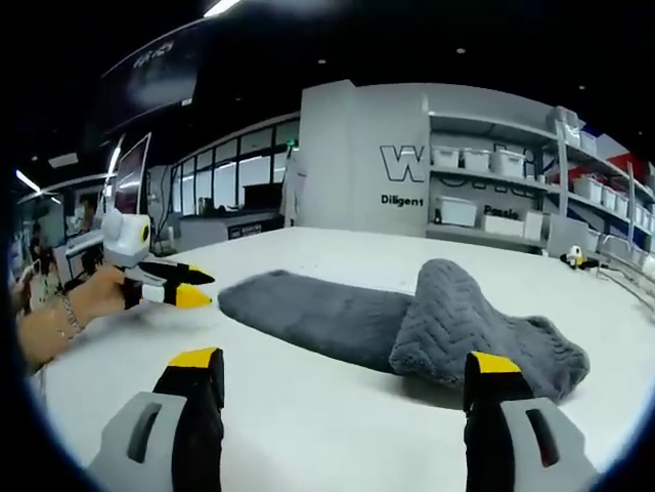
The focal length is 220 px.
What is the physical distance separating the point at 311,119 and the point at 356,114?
0.619 meters

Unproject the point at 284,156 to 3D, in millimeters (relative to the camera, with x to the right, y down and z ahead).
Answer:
(-1020, -1818, 3574)

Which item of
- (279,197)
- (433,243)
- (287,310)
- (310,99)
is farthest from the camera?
(279,197)

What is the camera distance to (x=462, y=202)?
73.89 inches

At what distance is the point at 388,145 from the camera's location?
2395 mm

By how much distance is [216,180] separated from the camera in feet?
14.594

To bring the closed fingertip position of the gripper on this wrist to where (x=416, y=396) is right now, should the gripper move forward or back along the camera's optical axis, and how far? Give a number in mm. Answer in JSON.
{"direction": "forward", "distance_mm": 26}

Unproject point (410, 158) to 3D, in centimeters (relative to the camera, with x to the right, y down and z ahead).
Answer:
(85.7, -117.8, 233.4)

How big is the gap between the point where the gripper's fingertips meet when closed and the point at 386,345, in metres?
0.097

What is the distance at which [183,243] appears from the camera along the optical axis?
8.225 feet

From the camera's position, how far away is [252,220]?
2.419 meters

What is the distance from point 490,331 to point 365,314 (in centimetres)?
15.7

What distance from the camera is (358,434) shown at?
4.71 inches

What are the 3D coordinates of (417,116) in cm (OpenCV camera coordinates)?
(95.6, -173.0, 216.1)

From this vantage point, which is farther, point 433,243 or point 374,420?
point 433,243

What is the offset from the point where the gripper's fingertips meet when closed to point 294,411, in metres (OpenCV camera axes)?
(-0.048, 0.070, 0.011)

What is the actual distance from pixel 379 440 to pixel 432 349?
3.48 inches

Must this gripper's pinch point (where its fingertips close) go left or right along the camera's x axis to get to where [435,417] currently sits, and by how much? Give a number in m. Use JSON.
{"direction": "right", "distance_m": 0.066}

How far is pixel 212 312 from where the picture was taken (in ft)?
0.919

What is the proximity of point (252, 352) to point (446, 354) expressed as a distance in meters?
0.196

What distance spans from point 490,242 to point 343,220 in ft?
6.114

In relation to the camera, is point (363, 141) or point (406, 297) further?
point (363, 141)

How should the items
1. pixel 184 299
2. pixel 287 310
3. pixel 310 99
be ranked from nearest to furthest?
pixel 184 299 < pixel 287 310 < pixel 310 99

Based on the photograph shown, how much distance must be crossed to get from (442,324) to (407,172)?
2564 millimetres

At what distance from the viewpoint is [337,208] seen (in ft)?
8.965

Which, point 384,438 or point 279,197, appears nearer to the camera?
point 384,438

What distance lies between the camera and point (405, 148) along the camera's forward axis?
232.5cm
